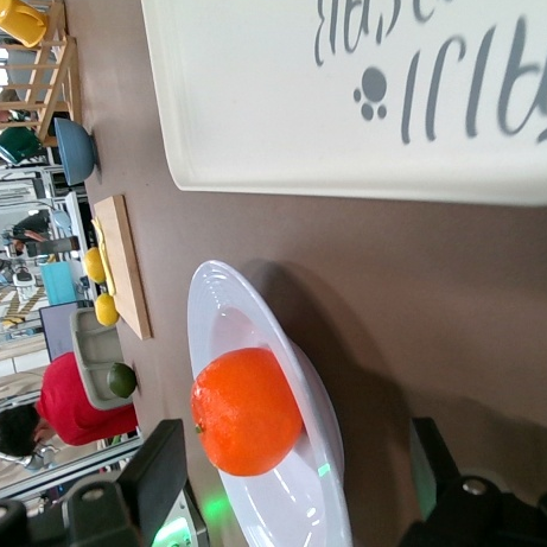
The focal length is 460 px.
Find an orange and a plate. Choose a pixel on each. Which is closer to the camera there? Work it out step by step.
Orange: pixel (247, 417), depth: about 25.3 cm
Plate: pixel (292, 506), depth: about 29.9 cm
Compare the depths: 25.3 < 29.9
Closer to the camera: orange
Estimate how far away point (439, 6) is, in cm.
13.9
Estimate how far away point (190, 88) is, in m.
0.342
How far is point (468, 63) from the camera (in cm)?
13.4
